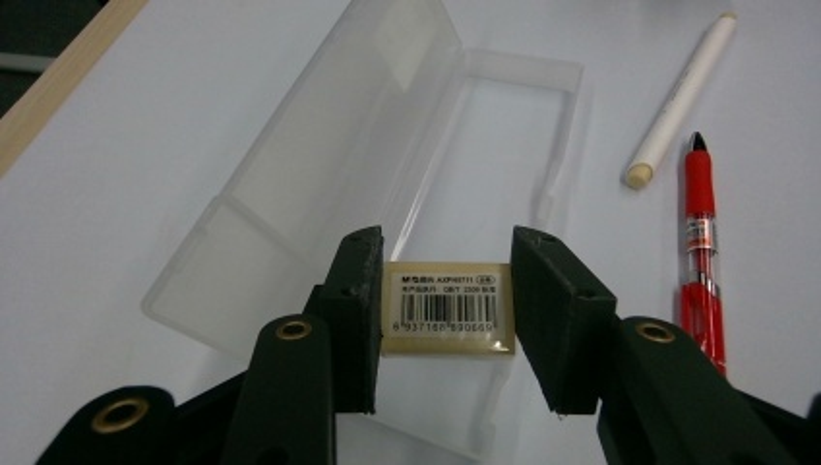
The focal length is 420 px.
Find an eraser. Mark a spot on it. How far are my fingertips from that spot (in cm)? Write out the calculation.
Where the fingertips would meet: pixel (446, 260), depth ≈ 11.4 cm
Eraser: pixel (450, 312), depth ≈ 8.8 cm
Forward = object depth - fingertip depth = 8.8 - 11.4 = -2.6 cm
Right of the fingertips ≈ -0.1 cm
Down from the fingertips ≈ 0.9 cm
Total distance = √(forward² + right² + down²) = √((-2.6)² + (-0.1)² + 0.9²) = 2.8 cm
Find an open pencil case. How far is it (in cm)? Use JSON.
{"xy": [388, 185], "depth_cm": 21.7}
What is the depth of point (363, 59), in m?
0.187
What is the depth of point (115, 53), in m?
0.326
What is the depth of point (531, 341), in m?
0.085
